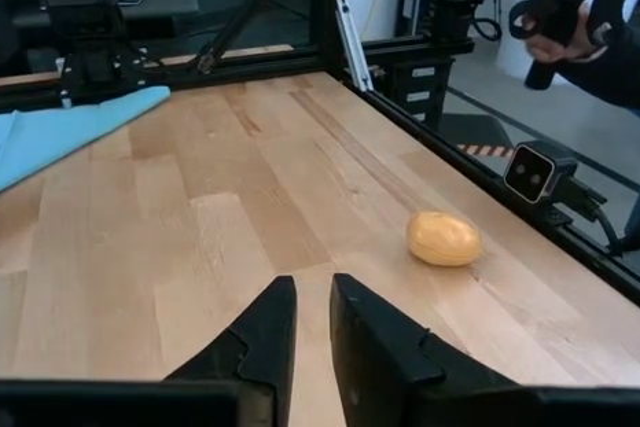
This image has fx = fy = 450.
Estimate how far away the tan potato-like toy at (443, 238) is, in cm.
33.1
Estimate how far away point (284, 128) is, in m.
0.565
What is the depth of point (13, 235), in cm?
39.4
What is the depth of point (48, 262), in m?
0.363
